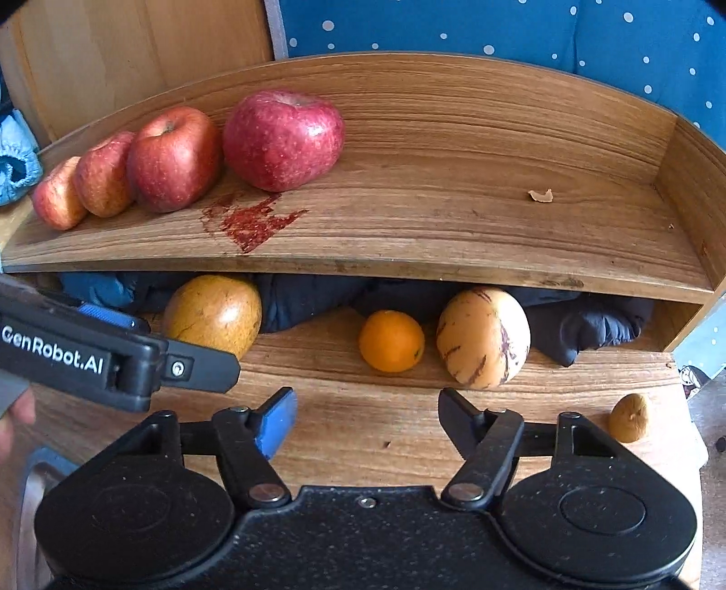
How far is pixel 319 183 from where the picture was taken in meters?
0.187

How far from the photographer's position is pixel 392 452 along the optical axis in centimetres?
16.1

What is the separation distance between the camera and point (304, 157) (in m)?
0.157

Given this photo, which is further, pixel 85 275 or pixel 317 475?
pixel 85 275

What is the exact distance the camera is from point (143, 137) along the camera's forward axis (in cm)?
15.4

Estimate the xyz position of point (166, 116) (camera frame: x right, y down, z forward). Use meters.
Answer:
(-0.128, -0.125, 0.161)

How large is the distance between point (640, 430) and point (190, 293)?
258 millimetres

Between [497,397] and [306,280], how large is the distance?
4.82 inches

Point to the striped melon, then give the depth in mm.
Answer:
[483, 338], 148 mm

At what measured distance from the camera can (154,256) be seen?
16.7 centimetres

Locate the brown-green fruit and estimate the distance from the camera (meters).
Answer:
[213, 316], 0.166 meters

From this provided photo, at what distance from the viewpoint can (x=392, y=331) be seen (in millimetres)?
171

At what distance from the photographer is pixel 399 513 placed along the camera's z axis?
0.052m

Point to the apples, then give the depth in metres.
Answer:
(282,139), 0.147 metres

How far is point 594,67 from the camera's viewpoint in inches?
5.55

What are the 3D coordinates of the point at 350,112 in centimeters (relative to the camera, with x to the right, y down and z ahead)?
(-1.1, -12.5, 18.6)

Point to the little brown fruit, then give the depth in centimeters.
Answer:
[630,418], 13.4 centimeters

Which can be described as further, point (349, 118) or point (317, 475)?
point (349, 118)

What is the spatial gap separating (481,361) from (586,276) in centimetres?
6.6

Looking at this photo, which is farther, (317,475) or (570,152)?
(570,152)

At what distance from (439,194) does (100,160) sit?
8.86 inches
